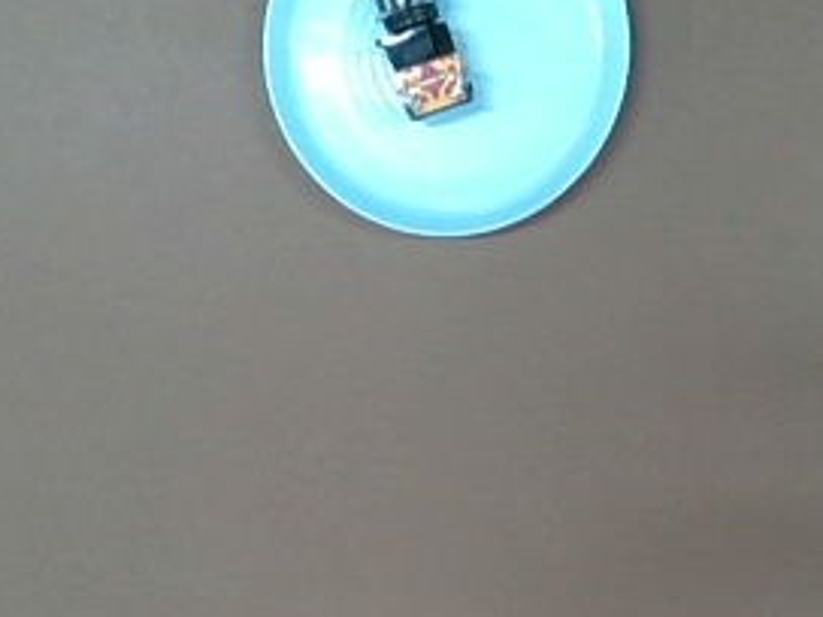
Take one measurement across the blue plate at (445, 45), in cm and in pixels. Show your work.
Actual span: about 18.4 cm
Opposite edges: (264, 45), (627, 45)
Span in pixels = 627 - 264 = 363 px
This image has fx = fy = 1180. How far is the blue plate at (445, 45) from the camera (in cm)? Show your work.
Distance from the camera = focal length * actual span / span in pixels = 1180 * 18.4 / 363 = 59.8 cm
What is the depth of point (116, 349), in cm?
65.0
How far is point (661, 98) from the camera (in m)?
0.605
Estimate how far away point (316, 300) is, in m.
0.637
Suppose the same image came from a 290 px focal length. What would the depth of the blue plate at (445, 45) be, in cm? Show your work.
Distance from the camera = focal length * actual span / span in pixels = 290 * 18.4 / 363 = 14.7 cm
